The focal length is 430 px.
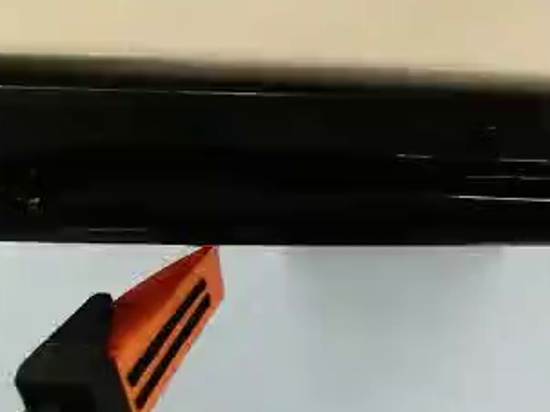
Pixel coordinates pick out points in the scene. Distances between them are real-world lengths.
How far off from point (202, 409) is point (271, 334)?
0.164 meters

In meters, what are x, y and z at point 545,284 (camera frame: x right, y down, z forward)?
(0.546, 0.168, 0.803)

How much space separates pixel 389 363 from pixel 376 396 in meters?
0.060

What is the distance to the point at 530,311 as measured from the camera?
801 millimetres

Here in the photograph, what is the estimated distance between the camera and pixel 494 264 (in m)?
0.825

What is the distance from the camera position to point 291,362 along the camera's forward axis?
84.8 cm

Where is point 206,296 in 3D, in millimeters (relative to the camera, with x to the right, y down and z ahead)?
(-24, 34, 182)

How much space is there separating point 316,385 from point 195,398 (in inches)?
8.29

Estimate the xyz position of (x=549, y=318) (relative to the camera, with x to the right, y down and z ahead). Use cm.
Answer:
(54.5, 23.6, 79.5)

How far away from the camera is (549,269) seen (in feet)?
2.645

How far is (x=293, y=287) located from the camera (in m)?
0.863

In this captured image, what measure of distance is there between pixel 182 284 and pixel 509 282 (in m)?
0.828

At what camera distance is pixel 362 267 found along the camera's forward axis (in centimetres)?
85.2

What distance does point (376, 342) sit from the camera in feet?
2.738

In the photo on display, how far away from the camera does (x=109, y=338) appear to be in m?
0.143

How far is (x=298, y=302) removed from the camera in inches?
33.81
